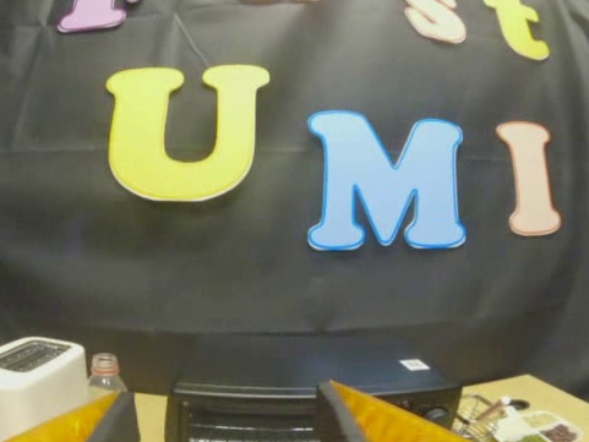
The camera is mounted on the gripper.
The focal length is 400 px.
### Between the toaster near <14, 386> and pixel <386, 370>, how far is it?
0.477 metres

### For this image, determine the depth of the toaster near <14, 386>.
0.349 metres

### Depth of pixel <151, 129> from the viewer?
0.765 metres

